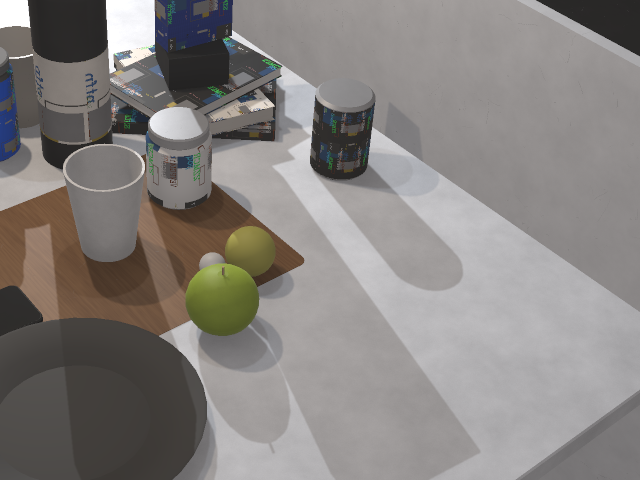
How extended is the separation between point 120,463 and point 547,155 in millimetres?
698

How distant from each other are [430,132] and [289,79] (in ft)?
0.699

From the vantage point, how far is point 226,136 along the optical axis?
1515mm

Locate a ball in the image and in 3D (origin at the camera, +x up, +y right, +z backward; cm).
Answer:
[250, 250], at (-1.2, -7.6, -127.5)

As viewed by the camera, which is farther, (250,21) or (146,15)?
(250,21)

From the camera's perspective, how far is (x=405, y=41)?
161.4 cm

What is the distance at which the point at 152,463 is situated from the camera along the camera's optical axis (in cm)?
108.5

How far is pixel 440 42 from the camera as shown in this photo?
1561 millimetres

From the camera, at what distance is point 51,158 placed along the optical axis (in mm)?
1439

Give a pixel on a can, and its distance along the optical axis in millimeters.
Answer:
(342, 128), 1410 millimeters

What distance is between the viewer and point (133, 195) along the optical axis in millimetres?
1262

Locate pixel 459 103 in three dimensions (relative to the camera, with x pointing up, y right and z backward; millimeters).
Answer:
(185, 189, -1577)

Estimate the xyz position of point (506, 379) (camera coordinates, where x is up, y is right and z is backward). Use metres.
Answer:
(-0.146, 0.195, -1.218)

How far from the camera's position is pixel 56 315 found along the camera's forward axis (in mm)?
1242

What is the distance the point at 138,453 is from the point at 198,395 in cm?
8.4

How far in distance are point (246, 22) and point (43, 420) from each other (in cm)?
94.7

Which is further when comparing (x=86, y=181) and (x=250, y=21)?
(x=250, y=21)

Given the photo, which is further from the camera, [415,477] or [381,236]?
[381,236]

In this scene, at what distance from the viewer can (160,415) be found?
1136 millimetres
